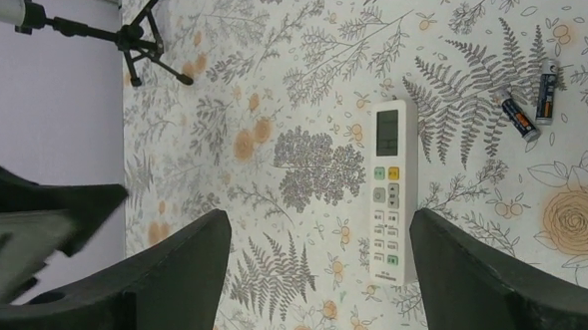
What lateral offset do the fingertips have to make up to be aligned with the white remote control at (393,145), in inches? Use signs: + is left.
-2.3
How much reach is still needed along the approach axis to get level with the white remote control, in inches?
6.1
